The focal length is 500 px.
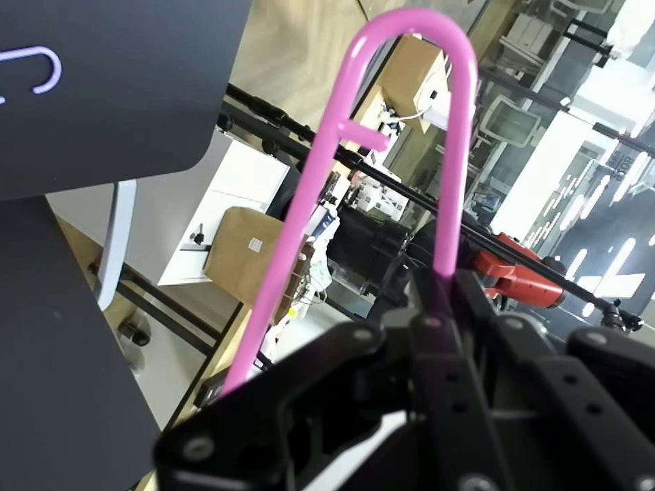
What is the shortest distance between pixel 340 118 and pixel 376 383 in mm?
79

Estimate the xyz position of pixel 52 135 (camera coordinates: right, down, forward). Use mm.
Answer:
(-346, -139, 654)

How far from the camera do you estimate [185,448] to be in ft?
0.279

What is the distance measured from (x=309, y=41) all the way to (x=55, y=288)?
1.961 m

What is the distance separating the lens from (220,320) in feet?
7.107

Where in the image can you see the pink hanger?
(303, 205)

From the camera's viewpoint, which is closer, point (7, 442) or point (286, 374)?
point (286, 374)

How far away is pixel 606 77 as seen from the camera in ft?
13.608

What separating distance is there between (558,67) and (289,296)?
417.0cm

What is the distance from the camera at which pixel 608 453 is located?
7.3 cm

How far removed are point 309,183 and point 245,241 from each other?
1.370 meters

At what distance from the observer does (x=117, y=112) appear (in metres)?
0.720

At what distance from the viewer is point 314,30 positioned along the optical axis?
247.4 cm

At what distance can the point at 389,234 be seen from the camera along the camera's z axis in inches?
77.60

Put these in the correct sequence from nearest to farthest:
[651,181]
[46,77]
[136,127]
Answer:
[46,77]
[136,127]
[651,181]

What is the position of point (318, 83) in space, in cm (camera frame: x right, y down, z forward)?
(-4.9, -90.1, 279.2)

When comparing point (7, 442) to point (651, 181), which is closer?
point (7, 442)

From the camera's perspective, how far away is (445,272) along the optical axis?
0.162 metres
